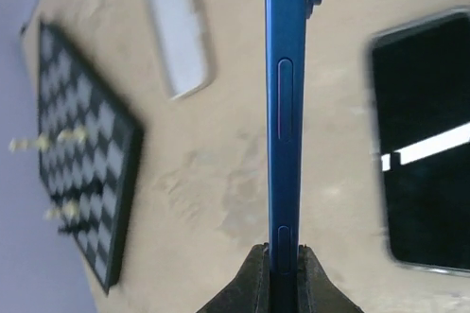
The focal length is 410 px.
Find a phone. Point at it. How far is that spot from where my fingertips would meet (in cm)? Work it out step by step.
Where the fingertips would meet: pixel (283, 278), depth ≈ 14.8 cm
Phone: pixel (435, 126), depth ≈ 23.9 cm
Ahead = object depth − fingertip depth = 23.9 − 14.8 = 9.1 cm
Right of the fingertips ≈ 8.8 cm
Down from the fingertips ≈ -7.2 cm
Total distance = √(ahead² + right² + down²) = √(9.1² + 8.8² + (-7.2)²) = 14.6 cm
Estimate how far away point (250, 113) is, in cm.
36.1
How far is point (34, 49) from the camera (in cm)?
74.2
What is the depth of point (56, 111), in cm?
64.2
